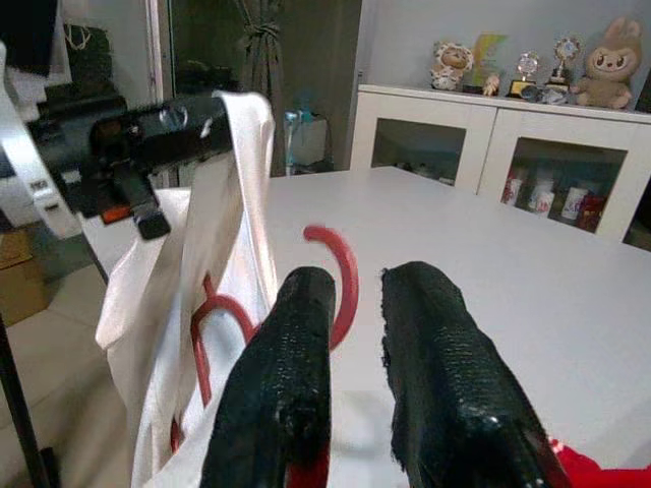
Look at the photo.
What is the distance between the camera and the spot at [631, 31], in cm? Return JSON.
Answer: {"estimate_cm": 120.4}
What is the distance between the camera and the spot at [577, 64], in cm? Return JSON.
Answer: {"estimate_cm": 130.7}
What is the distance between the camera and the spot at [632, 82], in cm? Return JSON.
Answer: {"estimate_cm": 125.9}
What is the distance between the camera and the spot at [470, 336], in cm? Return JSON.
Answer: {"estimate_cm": 6.8}
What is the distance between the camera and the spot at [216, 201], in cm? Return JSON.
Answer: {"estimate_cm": 25.2}
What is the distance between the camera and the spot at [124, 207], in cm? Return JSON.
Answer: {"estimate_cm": 21.4}
